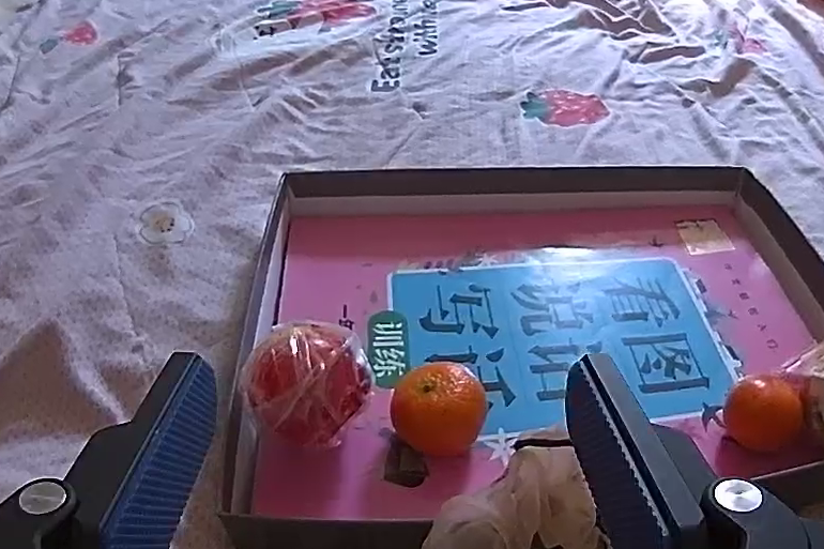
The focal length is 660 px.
Suppose someone insists the pink book at <334, 256> is not closer to the camera than the red wrapped ball at <307, 385>. Are they right or wrong?
Answer:
Right
Going from the top of the image toward the bottom, which do you get to later: the red wrapped ball at <307, 385> or the pink book at <334, 256>?
Answer:
The red wrapped ball
Switching sharp focus from the pink book at <334, 256> to the red wrapped ball at <307, 385>, should the focus distance move nearer or farther?
Answer:
Nearer
